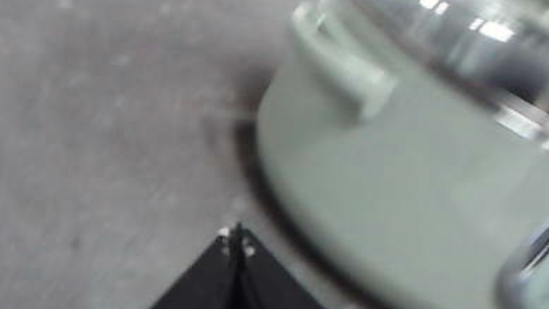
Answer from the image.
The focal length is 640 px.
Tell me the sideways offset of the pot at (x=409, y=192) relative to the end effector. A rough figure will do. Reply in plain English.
With respect to the gripper tips, the lateral displacement of the pot at (x=409, y=192) is 9cm right.
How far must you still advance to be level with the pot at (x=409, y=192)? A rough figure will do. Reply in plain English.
Looking down the gripper's axis, the fingertips are behind the pot at (x=409, y=192) by 17cm.
